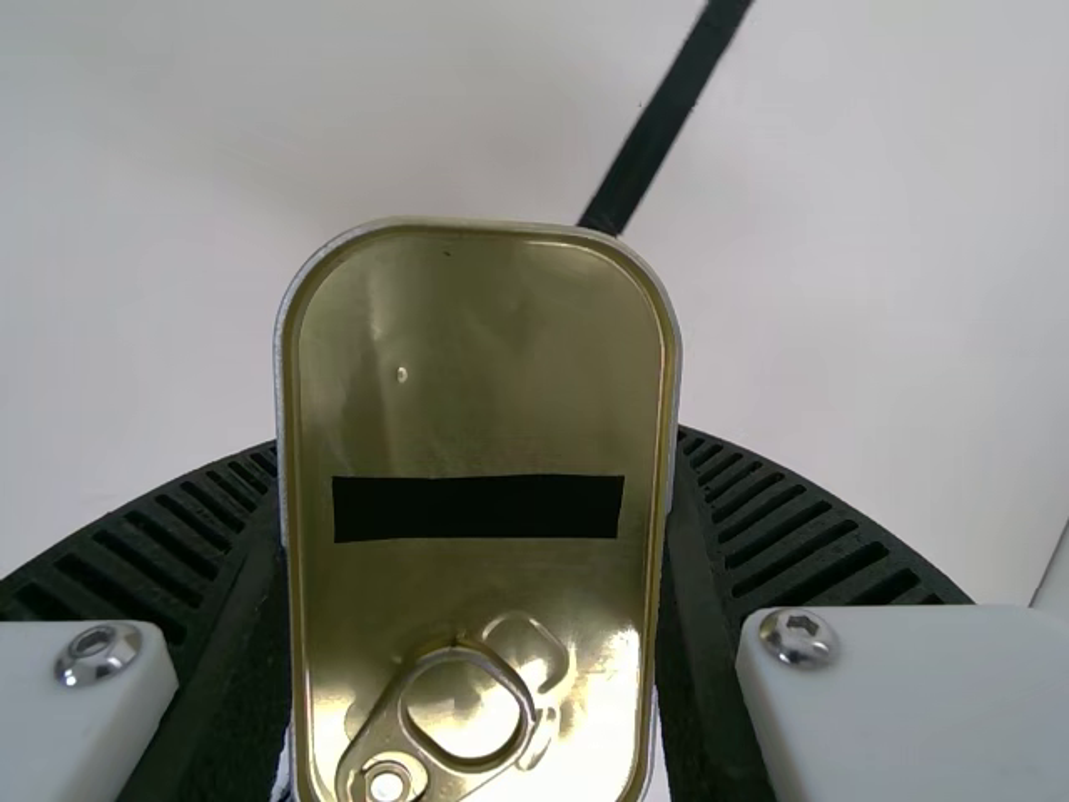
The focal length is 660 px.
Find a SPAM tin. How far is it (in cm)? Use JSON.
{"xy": [486, 385], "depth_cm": 9.2}
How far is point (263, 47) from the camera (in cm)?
24.6
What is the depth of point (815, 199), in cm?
31.2
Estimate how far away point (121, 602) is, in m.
0.075
